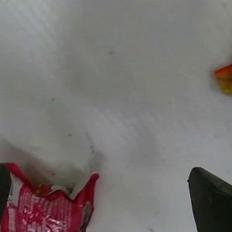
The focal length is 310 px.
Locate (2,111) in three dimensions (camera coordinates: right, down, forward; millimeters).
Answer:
(-67, -2, 183)

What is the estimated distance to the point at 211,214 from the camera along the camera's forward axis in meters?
0.116

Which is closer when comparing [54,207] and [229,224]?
[229,224]

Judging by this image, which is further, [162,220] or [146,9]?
[162,220]

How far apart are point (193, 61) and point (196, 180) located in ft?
0.199

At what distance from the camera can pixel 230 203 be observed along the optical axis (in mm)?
98

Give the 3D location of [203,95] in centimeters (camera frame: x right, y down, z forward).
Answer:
(4.7, -1.1, 16.8)

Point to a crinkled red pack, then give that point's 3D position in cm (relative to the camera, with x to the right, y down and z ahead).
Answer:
(40, 229), at (-4.5, 6.8, 17.9)

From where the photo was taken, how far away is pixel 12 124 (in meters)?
0.187

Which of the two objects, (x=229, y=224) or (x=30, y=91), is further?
(x=30, y=91)

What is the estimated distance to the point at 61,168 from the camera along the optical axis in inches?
7.85

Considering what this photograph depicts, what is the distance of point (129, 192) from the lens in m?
0.204

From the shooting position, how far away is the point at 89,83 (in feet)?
0.559

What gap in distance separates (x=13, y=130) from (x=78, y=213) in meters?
0.064

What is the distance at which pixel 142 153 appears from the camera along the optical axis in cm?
18.8

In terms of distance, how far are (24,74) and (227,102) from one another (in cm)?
11.2

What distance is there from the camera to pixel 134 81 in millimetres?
168

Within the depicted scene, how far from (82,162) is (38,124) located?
1.43 inches
